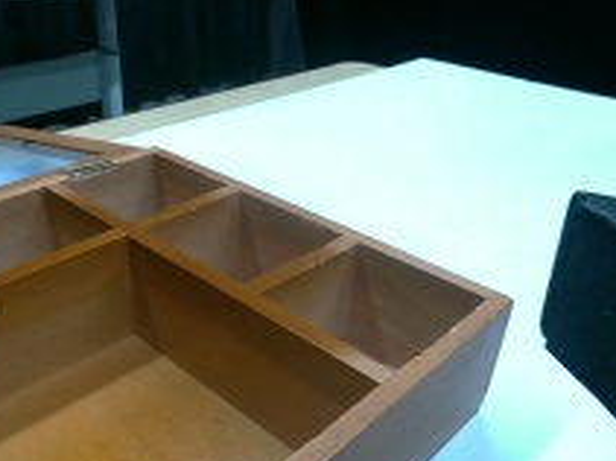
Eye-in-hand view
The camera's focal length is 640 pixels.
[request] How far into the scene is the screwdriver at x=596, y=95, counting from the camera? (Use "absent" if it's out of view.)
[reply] absent
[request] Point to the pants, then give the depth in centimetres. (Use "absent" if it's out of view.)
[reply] absent
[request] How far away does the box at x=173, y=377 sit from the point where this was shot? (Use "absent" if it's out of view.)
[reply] about 24.5 cm
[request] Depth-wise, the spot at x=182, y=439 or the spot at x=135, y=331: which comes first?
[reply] the spot at x=182, y=439
